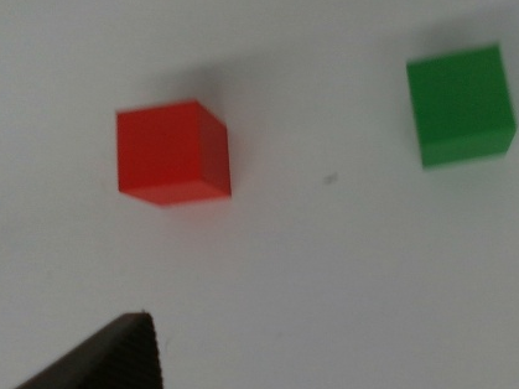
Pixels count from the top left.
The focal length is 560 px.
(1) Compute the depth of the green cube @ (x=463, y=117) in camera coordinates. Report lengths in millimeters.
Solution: 288 millimeters
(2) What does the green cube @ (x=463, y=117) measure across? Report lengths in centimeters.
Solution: 4.8 centimeters
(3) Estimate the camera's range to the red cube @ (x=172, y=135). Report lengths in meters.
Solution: 0.309 meters
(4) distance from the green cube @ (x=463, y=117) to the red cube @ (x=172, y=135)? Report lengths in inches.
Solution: 6.2 inches
